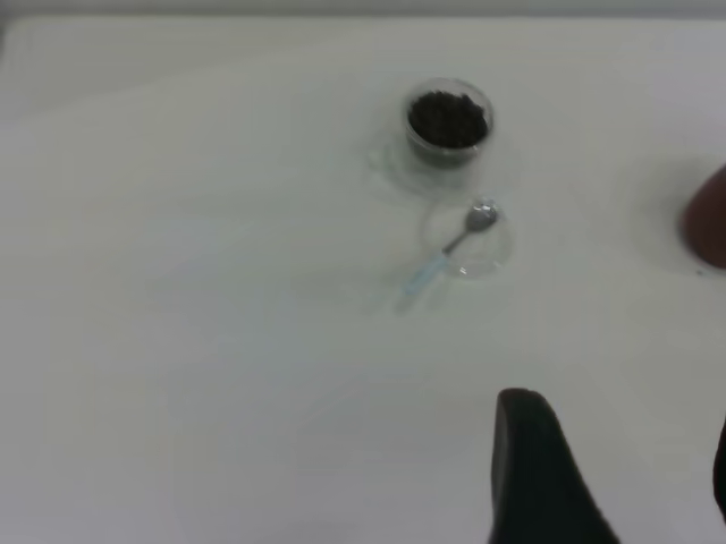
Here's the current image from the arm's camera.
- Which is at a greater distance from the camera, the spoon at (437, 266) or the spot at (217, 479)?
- the spoon at (437, 266)
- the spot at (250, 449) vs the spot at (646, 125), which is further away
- the spot at (646, 125)
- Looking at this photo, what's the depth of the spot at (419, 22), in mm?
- roughly 779 mm
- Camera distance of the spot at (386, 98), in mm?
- roughly 727 mm
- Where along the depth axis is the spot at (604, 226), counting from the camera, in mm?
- roughly 675 mm
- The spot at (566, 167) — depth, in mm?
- roughly 703 mm
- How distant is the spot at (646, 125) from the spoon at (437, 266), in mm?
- roughly 290 mm
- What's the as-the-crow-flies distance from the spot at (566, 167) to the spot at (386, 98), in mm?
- roughly 198 mm
